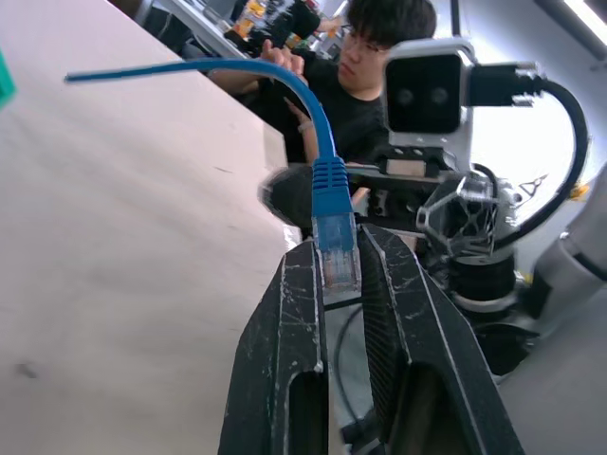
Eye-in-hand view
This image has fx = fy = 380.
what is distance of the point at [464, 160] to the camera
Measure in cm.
approximately 19.0 cm
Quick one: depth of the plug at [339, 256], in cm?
approximately 9.4 cm
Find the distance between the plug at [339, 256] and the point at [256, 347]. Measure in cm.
approximately 3.7 cm
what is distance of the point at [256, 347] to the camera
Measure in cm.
approximately 6.3 cm
